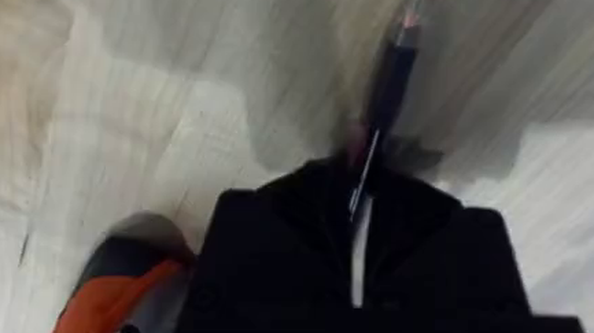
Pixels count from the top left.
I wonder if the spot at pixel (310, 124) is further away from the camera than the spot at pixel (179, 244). Nope
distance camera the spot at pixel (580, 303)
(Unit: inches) 9.7
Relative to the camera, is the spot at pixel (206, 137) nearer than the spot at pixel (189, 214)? Yep
